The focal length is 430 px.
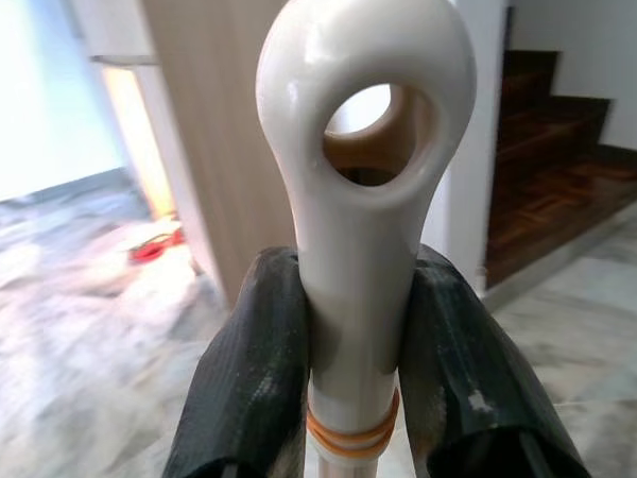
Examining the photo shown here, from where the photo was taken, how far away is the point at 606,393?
3.155ft

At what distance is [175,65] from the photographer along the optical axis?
3.133ft

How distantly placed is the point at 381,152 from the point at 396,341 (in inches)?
1.42

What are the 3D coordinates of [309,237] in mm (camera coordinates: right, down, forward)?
(-1, 0, 70)

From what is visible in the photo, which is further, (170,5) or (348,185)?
(170,5)

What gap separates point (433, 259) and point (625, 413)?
1.11 m

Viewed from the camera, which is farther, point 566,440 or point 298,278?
point 298,278

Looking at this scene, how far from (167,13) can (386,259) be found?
40.24 inches

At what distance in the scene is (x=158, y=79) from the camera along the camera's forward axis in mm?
987

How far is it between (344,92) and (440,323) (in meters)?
0.04

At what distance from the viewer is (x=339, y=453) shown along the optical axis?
10.5 cm

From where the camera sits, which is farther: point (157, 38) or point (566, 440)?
point (157, 38)

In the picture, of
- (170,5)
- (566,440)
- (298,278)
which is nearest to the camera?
(566,440)

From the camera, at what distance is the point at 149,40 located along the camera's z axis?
37.13 inches

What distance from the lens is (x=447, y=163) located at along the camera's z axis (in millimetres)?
66

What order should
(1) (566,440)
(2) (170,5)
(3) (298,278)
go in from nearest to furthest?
(1) (566,440) → (3) (298,278) → (2) (170,5)

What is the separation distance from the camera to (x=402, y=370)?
79 millimetres

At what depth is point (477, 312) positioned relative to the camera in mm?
70

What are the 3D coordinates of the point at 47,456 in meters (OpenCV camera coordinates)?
(-0.637, 0.510, 1.012)

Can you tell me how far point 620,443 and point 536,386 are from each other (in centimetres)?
108.2

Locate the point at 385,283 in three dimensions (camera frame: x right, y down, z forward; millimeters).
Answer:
(11, 7, 72)

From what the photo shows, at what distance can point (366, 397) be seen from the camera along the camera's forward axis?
0.09 m

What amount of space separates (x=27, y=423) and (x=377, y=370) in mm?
1346
